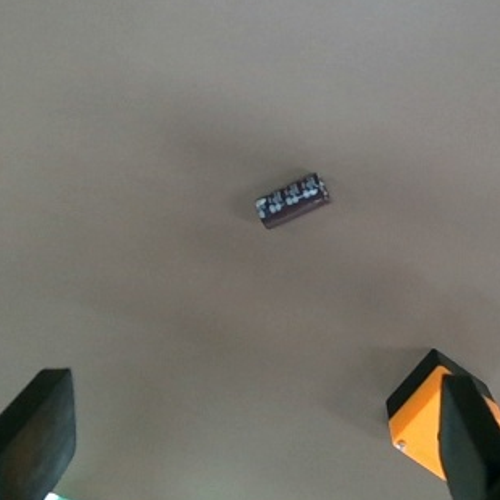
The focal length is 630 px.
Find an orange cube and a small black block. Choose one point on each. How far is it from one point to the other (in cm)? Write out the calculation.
Orange cube: at (416, 426), depth ≈ 55.3 cm
Small black block: at (292, 202), depth ≈ 54.9 cm
Gap in the image plane ≈ 22.8 cm
Depth gap = 55.3 - 54.9 = 0.4 cm
Total distance = √(gap in the image plane² + depth gap²) = √(22.8² + 0.4²) = 22.8 cm
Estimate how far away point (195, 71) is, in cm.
54.9
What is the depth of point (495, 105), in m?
0.551
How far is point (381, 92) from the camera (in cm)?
55.0
